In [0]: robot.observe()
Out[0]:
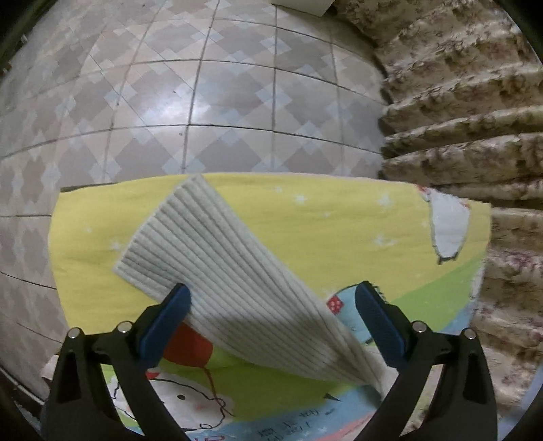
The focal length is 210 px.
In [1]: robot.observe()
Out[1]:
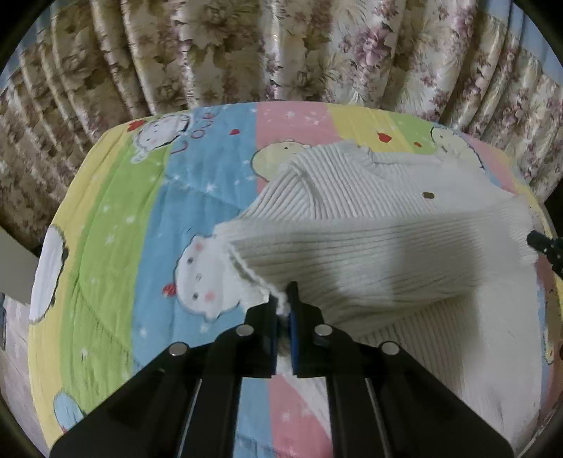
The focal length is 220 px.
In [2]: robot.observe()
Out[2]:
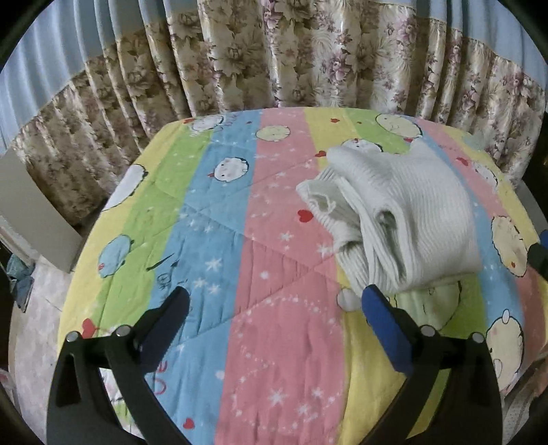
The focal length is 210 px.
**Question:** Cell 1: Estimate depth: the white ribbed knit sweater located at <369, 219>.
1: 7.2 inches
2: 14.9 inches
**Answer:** 1

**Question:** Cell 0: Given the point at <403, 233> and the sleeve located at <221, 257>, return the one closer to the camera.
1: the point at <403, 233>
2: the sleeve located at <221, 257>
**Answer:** 2

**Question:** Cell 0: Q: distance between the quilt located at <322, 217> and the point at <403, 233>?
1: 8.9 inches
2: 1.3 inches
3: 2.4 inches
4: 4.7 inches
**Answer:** 4

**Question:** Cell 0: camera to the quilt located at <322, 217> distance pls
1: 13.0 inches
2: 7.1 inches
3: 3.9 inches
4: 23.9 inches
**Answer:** 2

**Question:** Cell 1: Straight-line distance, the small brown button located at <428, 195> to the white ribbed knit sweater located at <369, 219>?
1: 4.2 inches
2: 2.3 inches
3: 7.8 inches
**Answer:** 1

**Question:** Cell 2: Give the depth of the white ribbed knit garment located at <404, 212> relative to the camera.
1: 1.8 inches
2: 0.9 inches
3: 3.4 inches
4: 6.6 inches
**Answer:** 4

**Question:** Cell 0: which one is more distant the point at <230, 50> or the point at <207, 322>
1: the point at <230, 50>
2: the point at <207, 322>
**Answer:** 1

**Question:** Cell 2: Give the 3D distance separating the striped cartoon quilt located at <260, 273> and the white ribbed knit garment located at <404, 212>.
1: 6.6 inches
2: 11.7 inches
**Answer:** 1

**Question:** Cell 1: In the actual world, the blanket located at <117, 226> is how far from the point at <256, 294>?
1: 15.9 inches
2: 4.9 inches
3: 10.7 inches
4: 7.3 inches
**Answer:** 4

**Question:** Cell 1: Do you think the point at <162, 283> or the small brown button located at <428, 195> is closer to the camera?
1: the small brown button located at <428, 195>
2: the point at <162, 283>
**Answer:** 2

